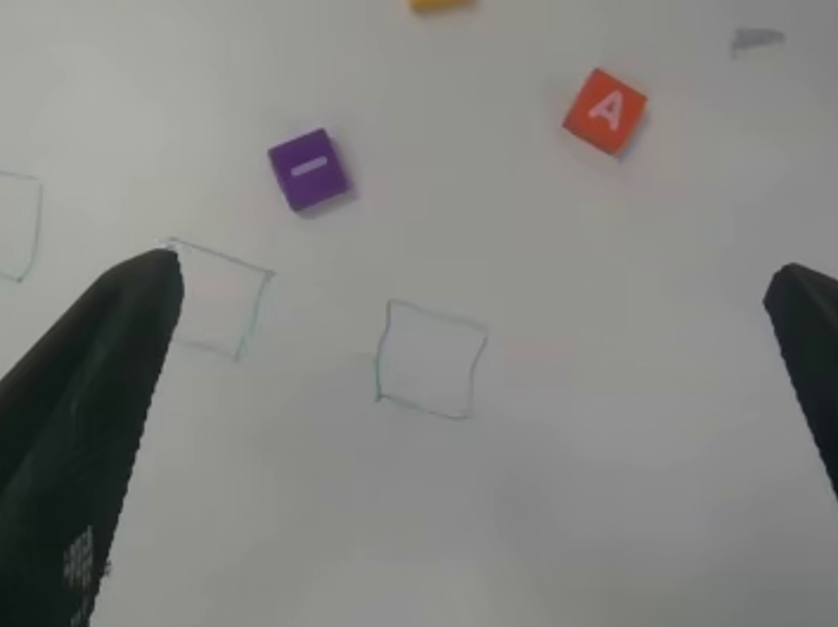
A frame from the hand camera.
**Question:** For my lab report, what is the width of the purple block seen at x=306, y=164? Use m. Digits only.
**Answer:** 0.029

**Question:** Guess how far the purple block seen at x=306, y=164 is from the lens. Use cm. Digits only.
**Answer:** 36.3

